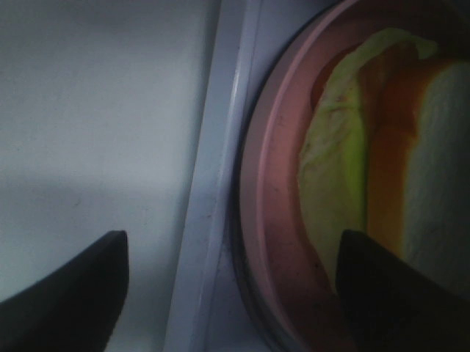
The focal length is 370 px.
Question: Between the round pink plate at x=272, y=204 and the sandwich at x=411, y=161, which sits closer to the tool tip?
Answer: the round pink plate

